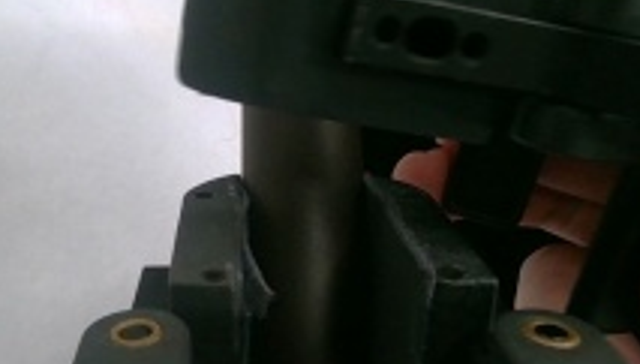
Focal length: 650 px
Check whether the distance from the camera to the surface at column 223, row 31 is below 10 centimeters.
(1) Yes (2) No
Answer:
1
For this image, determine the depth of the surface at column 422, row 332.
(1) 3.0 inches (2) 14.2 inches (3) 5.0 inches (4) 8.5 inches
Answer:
1
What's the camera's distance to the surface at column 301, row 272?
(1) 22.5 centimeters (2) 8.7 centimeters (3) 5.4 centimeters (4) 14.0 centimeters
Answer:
2
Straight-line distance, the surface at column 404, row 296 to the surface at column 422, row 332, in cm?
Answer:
0.6 centimeters
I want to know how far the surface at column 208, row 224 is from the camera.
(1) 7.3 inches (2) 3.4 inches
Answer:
2
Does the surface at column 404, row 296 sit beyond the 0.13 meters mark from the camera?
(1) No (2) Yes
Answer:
1
